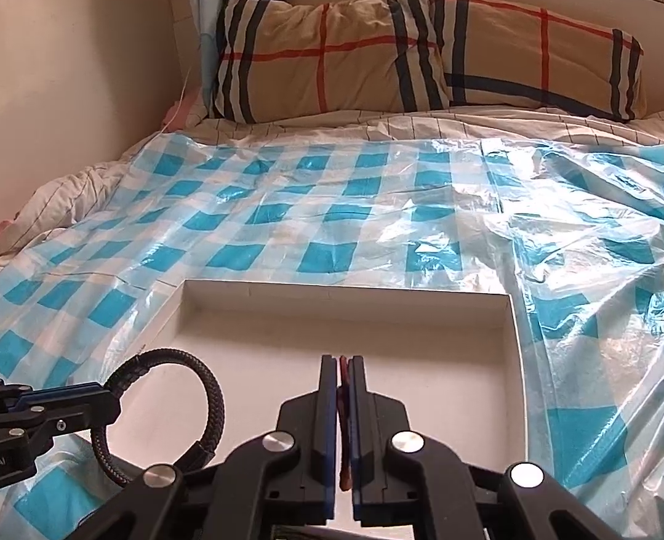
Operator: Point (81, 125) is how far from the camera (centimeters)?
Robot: Approx. 83.1 cm
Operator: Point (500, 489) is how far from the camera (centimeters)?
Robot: Approx. 6.3 cm
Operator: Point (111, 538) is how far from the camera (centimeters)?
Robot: Approx. 4.8 cm
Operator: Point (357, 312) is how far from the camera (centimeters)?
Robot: Approx. 30.9 cm
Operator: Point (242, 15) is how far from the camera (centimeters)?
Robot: Approx. 85.9 cm
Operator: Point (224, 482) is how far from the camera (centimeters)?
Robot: Approx. 6.4 cm
